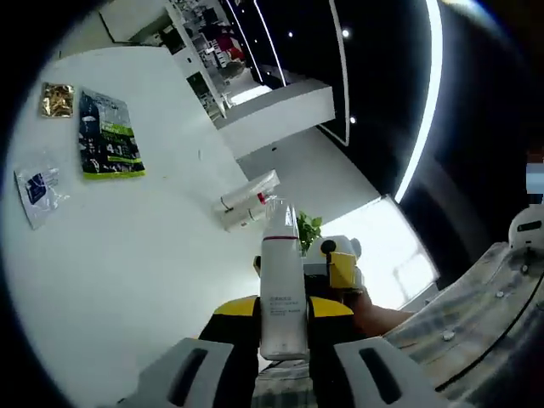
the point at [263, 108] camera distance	2.41 m
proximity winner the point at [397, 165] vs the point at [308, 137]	the point at [397, 165]
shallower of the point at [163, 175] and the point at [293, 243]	the point at [293, 243]
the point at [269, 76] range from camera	4.54 m
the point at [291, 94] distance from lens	2.43 m
